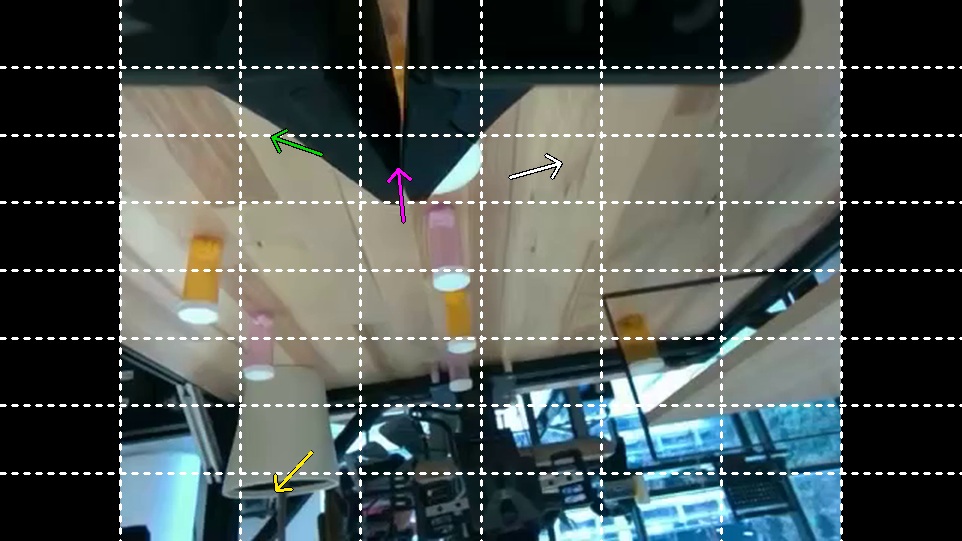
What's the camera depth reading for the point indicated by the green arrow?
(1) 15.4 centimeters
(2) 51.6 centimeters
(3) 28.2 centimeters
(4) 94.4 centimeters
3
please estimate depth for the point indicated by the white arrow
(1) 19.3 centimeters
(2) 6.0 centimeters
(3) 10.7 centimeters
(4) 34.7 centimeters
4
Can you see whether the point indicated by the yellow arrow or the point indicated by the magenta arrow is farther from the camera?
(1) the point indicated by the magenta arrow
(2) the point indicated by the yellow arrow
2
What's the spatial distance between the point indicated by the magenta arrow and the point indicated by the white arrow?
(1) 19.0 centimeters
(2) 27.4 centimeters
2
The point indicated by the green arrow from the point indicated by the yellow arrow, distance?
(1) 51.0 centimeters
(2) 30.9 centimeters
1
